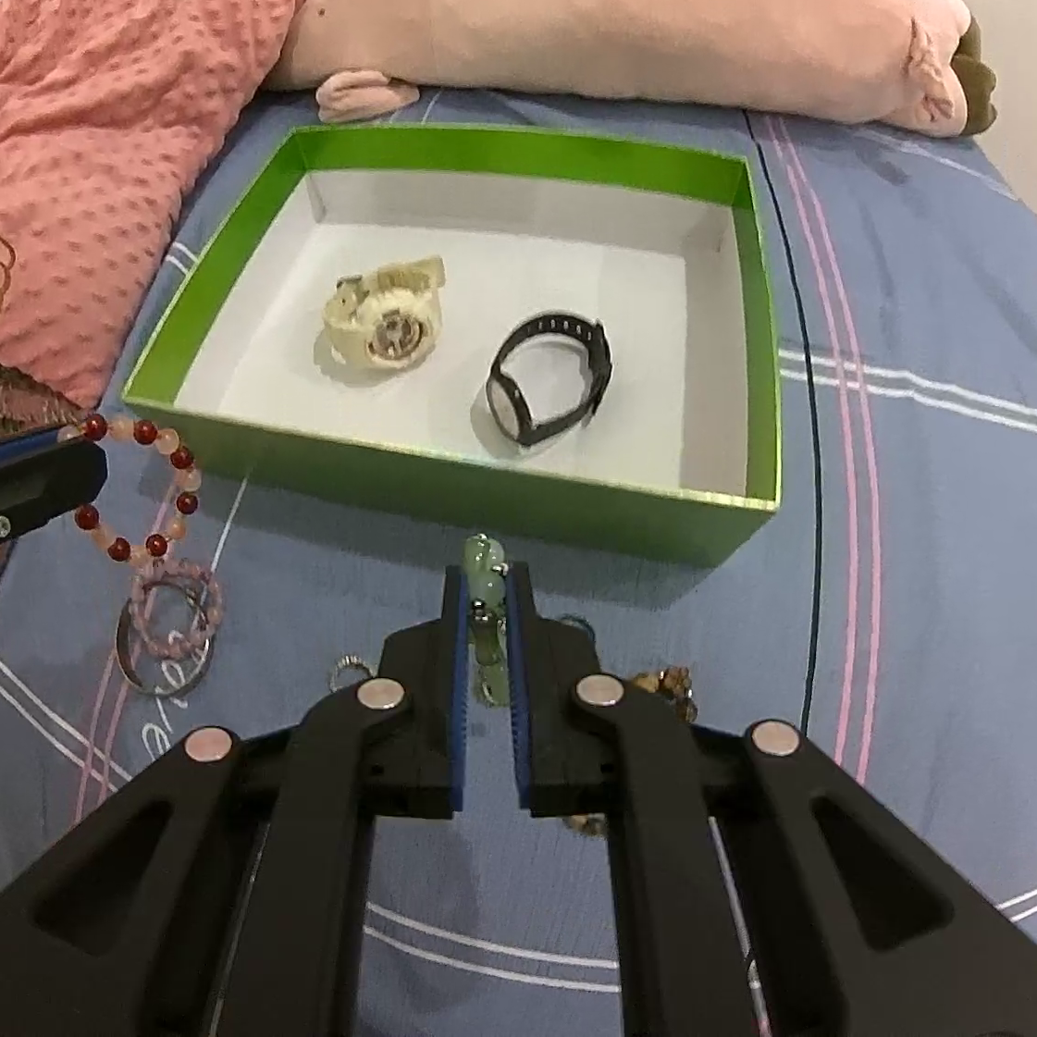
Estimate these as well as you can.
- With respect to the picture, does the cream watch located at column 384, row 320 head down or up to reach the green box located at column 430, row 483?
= down
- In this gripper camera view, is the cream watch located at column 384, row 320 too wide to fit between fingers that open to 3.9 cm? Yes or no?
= yes
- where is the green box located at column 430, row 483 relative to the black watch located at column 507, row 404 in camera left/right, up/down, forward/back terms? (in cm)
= left 3.0, then down 3.2, then back 4.1
